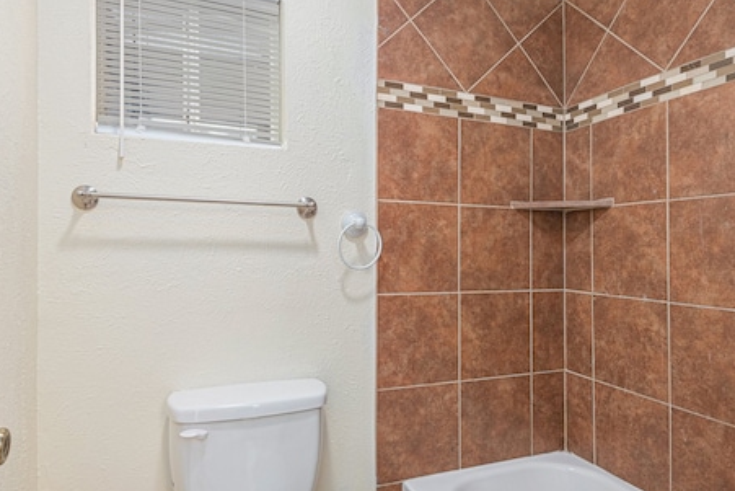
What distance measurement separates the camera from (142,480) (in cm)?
138

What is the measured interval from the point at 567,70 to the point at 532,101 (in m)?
0.22

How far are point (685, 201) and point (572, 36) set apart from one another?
2.78 feet

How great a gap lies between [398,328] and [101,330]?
35.0 inches

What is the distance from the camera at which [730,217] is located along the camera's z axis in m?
1.26

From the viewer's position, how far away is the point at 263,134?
60.0 inches

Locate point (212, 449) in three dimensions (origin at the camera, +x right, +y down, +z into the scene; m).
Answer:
(-0.41, 0.55, 1.31)

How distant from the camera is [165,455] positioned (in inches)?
55.1

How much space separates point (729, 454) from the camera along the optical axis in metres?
1.27

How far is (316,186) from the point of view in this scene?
1534mm

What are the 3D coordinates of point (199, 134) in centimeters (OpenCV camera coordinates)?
(-52, -35, 146)

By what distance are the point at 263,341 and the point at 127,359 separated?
366mm

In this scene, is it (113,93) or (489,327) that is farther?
(489,327)

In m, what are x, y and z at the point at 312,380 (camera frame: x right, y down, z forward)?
(-0.17, 0.42, 1.48)

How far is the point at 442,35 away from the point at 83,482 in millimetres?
1779

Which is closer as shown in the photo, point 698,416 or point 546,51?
point 698,416

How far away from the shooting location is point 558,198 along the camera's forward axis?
1.87 meters

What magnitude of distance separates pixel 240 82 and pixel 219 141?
206 mm

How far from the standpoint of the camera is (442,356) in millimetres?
1676

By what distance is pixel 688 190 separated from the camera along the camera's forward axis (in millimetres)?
1376
